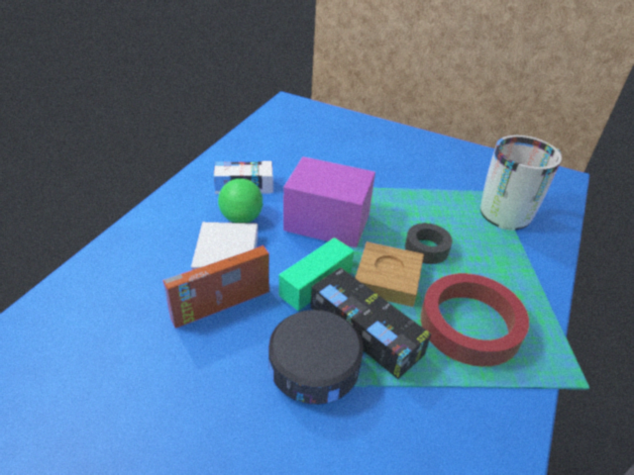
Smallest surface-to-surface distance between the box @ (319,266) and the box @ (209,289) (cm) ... 1.3
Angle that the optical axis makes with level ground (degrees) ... 41
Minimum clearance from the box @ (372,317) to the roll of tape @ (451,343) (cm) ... 1.6
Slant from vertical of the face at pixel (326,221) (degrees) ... 0
